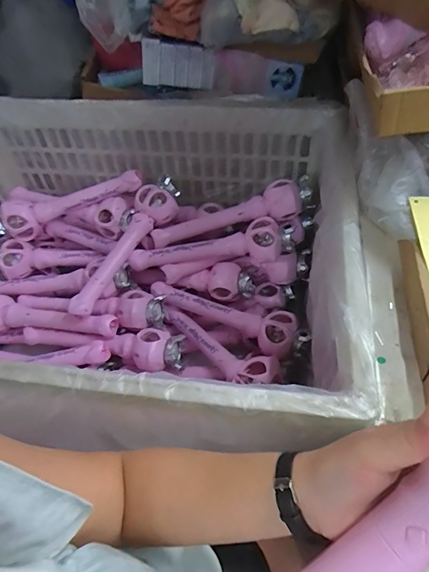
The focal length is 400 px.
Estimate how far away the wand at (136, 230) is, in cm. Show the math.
Edges: (174, 187), (67, 310)
Actual size ≈ 35.2 cm
Apparent size = √((174 - 67)² + (310 - 187)²) = 163 px
Depth = focal length · actual size / apparent size = 400 · 35.2 / 163 = 86.4 cm
